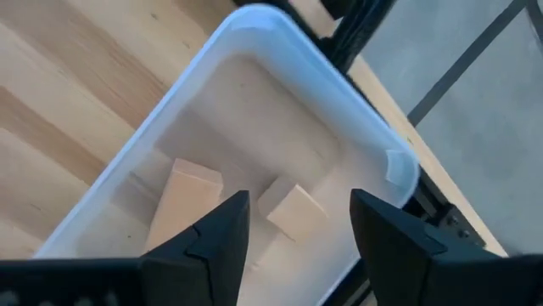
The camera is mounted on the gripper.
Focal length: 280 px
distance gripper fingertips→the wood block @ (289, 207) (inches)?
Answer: 2.7 inches away.
